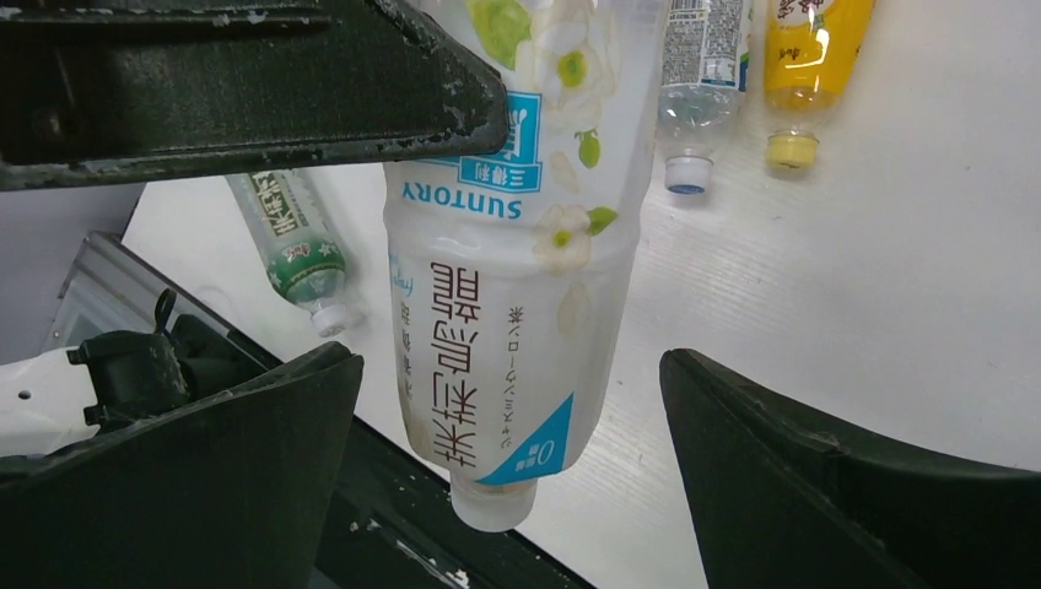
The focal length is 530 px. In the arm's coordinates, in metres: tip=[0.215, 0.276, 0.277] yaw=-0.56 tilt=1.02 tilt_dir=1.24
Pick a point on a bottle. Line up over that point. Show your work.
Bottle: at (511, 221)
Where the gripper would land: (507, 356)
Offset right in the image ≈ 0.017 m
Offset up in the image ≈ 0.028 m
Image right, in the arm's axes = (cos(yaw), sin(yaw)) = (cos(-0.56), sin(-0.56)) = (0.847, -0.531)
Image up, in the arm's axes = (-sin(yaw), cos(yaw)) = (0.531, 0.847)
Move = offset right × image right + offset up × image up = 0.017 × (0.847, -0.531) + 0.028 × (0.531, 0.847) = (0.029, 0.015) m
Goal = tip + move = (0.215, 0.276) + (0.029, 0.015) = (0.244, 0.291) m
Distance to move = √(0.029² + 0.015²) = 0.033 m
Lined up to begin with (within 0.02 m)? 0.033 ≥ 0.02, so no
